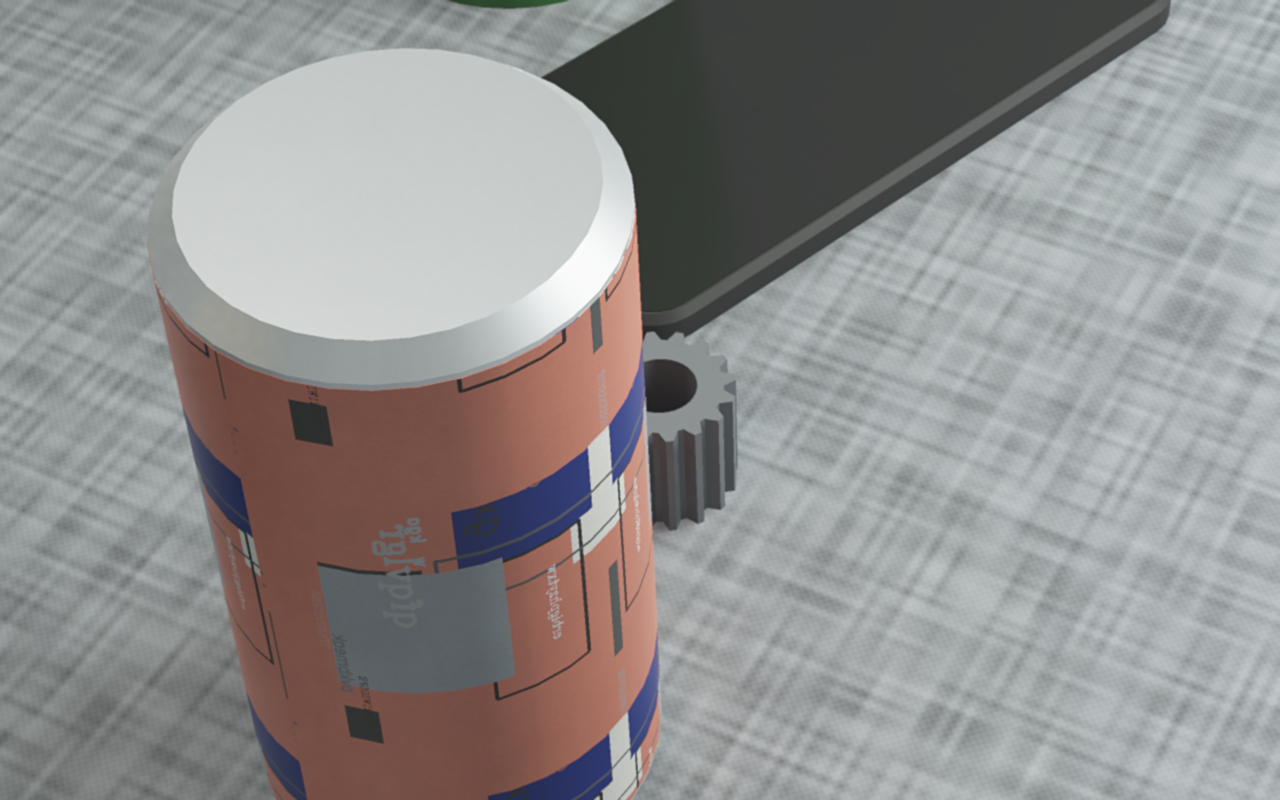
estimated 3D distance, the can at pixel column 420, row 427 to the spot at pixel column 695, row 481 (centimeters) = 13.0
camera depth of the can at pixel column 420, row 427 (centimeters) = 37.0
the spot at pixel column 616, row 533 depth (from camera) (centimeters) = 41.0
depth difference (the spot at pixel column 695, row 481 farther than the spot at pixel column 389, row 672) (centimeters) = 8.6
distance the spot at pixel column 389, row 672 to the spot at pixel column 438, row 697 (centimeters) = 0.9
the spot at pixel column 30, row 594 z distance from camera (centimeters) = 49.7
